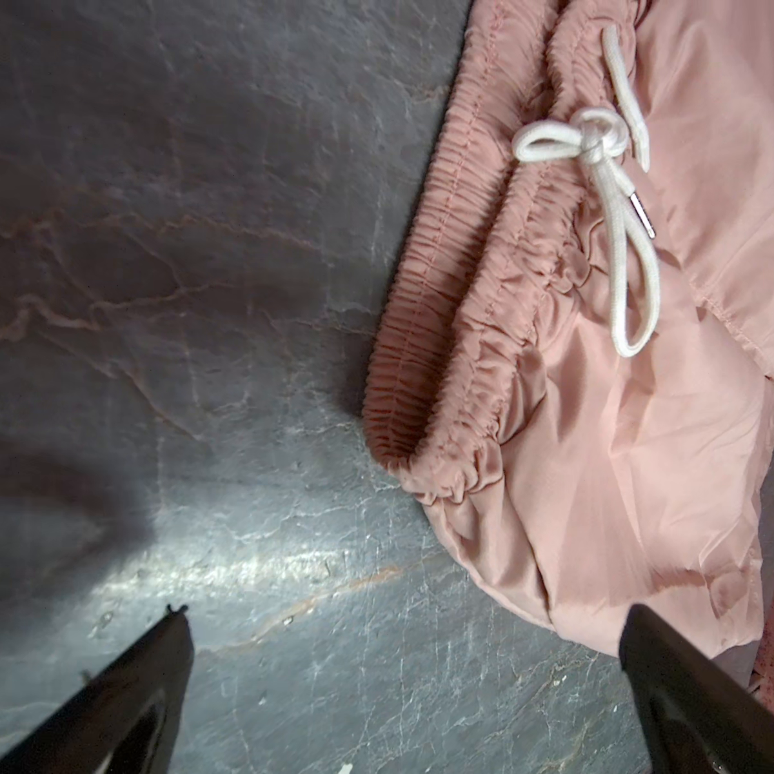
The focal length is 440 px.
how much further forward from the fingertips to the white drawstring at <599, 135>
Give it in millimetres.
102
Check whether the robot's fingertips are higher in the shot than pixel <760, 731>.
yes
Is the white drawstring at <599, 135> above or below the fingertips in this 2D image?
above
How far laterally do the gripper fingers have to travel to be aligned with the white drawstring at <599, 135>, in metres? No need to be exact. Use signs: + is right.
+0.07
